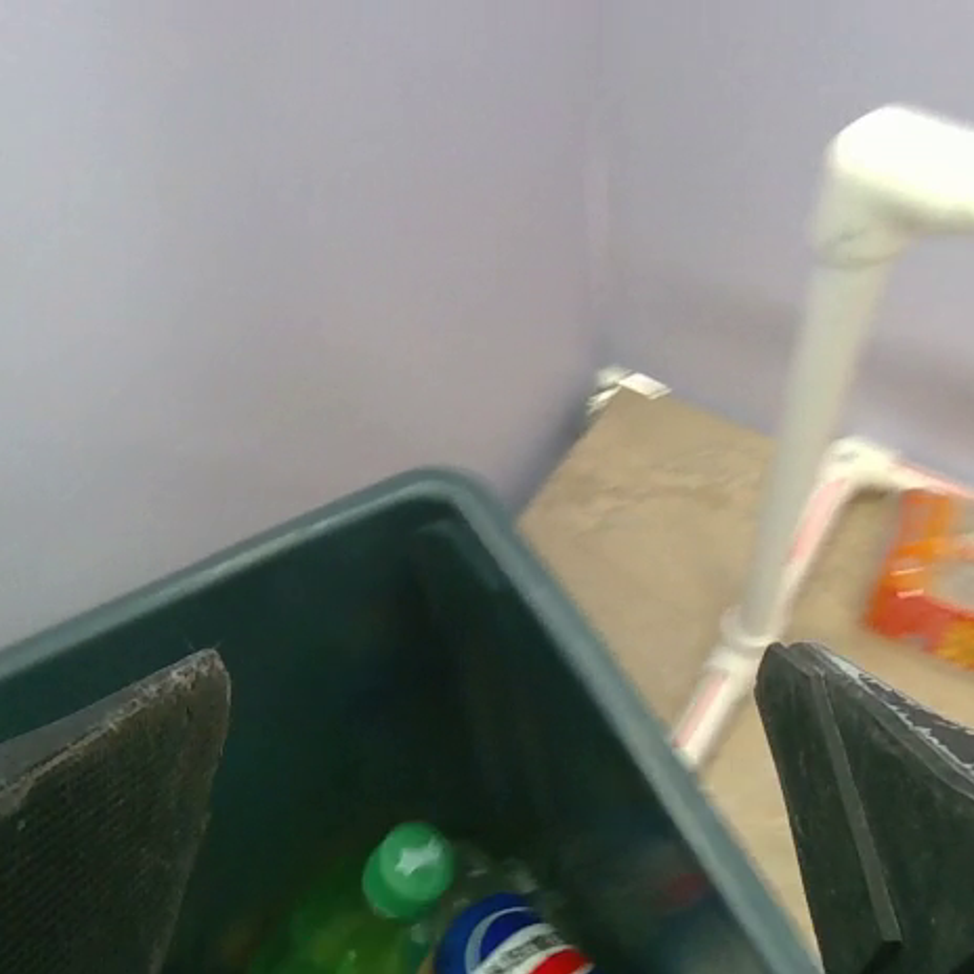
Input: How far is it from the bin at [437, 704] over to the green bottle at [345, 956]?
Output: approx. 13.6 centimetres
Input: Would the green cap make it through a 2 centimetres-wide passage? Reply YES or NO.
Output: NO
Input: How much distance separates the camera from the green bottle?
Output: approx. 42.4 centimetres
